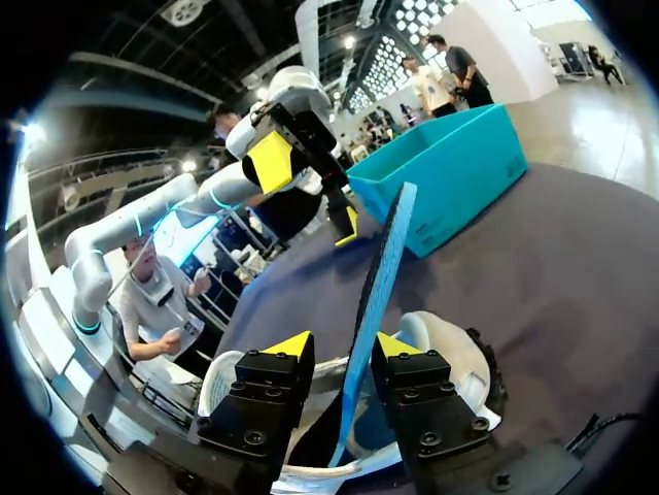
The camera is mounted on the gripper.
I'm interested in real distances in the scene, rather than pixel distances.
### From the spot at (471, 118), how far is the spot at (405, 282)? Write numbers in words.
fifteen inches

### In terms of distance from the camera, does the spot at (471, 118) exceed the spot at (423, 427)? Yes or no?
yes

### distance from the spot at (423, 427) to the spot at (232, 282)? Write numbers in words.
one hundred fifty inches

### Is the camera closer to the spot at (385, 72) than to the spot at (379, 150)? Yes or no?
no

